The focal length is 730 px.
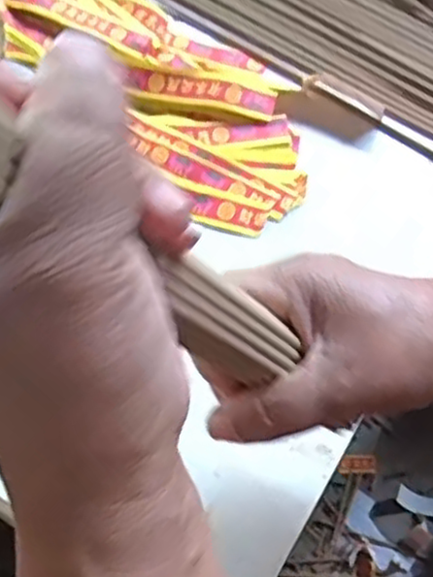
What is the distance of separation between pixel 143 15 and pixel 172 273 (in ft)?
1.120

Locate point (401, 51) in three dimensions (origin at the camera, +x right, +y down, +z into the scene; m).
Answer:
(0.119, -0.151, 0.483)

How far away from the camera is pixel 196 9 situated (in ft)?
1.672

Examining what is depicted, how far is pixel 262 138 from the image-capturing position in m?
0.453

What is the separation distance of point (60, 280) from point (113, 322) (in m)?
0.014

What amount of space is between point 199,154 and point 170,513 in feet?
0.975

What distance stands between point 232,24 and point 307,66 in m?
0.062

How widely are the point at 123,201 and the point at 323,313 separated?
0.124 metres

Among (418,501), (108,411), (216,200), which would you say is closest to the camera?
(108,411)

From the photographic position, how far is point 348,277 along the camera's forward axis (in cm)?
25.9

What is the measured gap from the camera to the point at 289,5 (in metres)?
0.506

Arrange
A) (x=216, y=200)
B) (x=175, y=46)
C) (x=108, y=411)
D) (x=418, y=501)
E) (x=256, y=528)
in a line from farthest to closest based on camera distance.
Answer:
(x=418, y=501) > (x=175, y=46) > (x=216, y=200) > (x=256, y=528) > (x=108, y=411)

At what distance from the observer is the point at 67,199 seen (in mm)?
141

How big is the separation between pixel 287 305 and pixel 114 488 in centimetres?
11.3

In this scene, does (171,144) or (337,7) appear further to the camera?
(337,7)

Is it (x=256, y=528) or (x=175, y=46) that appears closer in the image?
(x=256, y=528)

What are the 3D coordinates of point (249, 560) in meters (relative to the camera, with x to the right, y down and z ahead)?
(0.016, 0.131, 0.338)

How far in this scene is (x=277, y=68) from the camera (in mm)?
483

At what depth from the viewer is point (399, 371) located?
0.250 meters

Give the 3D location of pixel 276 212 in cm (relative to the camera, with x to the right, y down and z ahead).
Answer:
(3.5, -4.4, 43.0)

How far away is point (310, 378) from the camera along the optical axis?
24.9cm

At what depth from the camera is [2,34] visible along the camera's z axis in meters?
0.480
